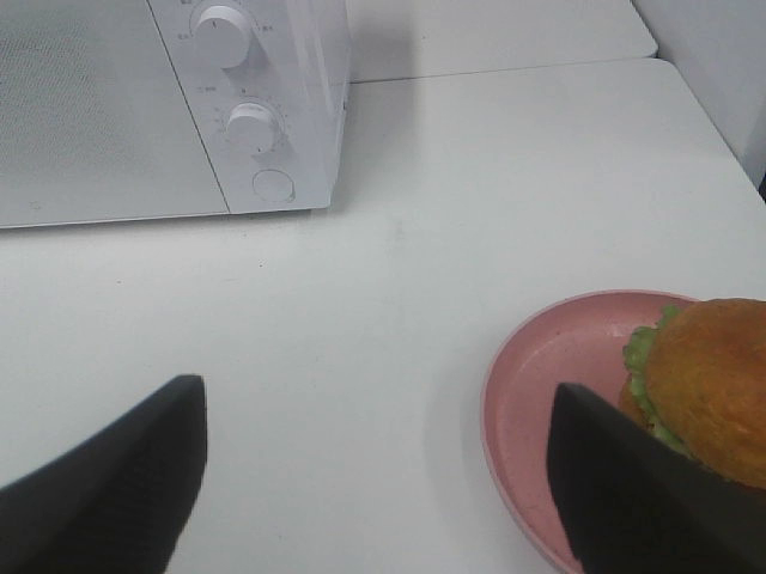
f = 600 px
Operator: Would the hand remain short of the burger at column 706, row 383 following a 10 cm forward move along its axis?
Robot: Yes.
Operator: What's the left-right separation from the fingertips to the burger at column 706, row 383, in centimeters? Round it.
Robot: right by 15
